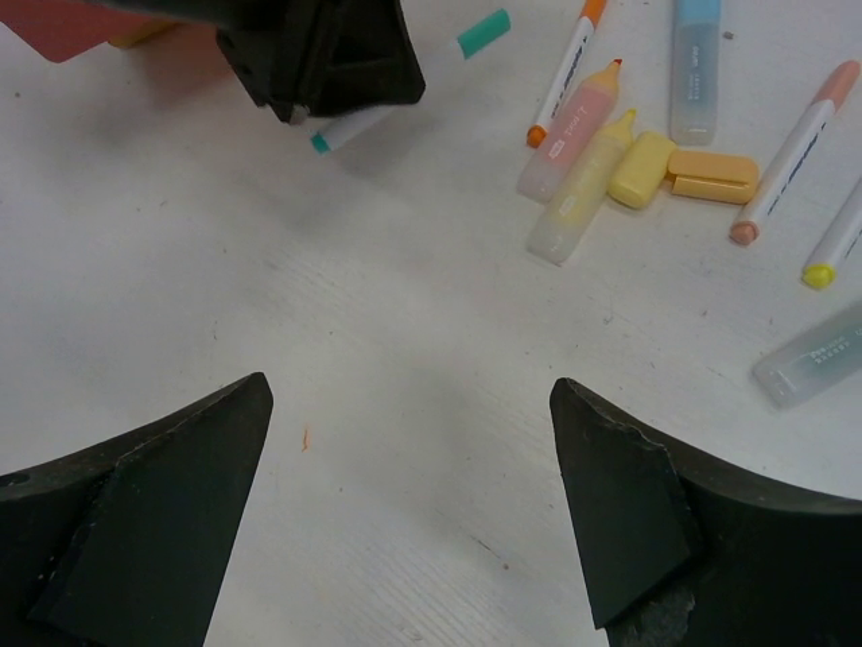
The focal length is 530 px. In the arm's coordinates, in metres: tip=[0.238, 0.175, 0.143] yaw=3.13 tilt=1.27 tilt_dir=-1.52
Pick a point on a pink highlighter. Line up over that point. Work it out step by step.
Pink highlighter: at (590, 104)
Spot straight below the gripper: (468, 456)
Gap right in the image: about 0.077 m
Gap up in the image: about 0.195 m
Image right, in the arm's axes = (cos(yaw), sin(yaw)) = (cos(3.13), sin(3.13)) = (-1.000, 0.012)
Image up, in the arm's axes = (-sin(yaw), cos(yaw)) = (-0.012, -1.000)
Move = gap right * image right + gap up * image up = 0.077 * (-1.000, 0.012) + 0.195 * (-0.012, -1.000) = (-0.079, -0.194) m
Goal = tip + move = (0.238, 0.175) + (-0.079, -0.194) = (0.159, -0.019) m
Distance to move = sqrt((-0.079)^2 + (-0.194)^2) = 0.209 m
Already lined up (within 0.02 m)? 0.209 >= 0.02, so no
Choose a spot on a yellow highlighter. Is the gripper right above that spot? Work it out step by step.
Yellow highlighter: at (558, 232)
Spot straight below the gripper: (468, 456)
Gap right in the image: about 0.053 m
Gap up in the image: about 0.115 m
Image right, in the arm's axes = (cos(yaw), sin(yaw)) = (cos(3.13), sin(3.13)) = (-1.000, 0.012)
Image up, in the arm's axes = (-sin(yaw), cos(yaw)) = (-0.012, -1.000)
Move = gap right * image right + gap up * image up = 0.053 * (-1.000, 0.012) + 0.115 * (-0.012, -1.000) = (-0.054, -0.114) m
Goal = tip + move = (0.238, 0.175) + (-0.054, -0.114) = (0.184, 0.061) m
Distance to move = sqrt((-0.054)^2 + (-0.114)^2) = 0.126 m
Lined up (within 0.02 m)? 0.126 >= 0.02, so no
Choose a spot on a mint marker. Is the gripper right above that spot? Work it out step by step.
Mint marker: at (367, 120)
Spot straight below the gripper: (468, 456)
Gap right in the image: about -0.038 m
Gap up in the image: about 0.153 m
Image right, in the arm's axes = (cos(yaw), sin(yaw)) = (cos(3.13), sin(3.13)) = (-1.000, 0.012)
Image up, in the arm's axes = (-sin(yaw), cos(yaw)) = (-0.012, -1.000)
Move = gap right * image right + gap up * image up = -0.038 * (-1.000, 0.012) + 0.153 * (-0.012, -1.000) = (0.036, -0.153) m
Goal = tip + move = (0.238, 0.175) + (0.036, -0.153) = (0.274, 0.022) m
Distance to move = sqrt(0.036^2 + (-0.153)^2) = 0.157 m
Lined up (within 0.02 m)? 0.157 >= 0.02, so no
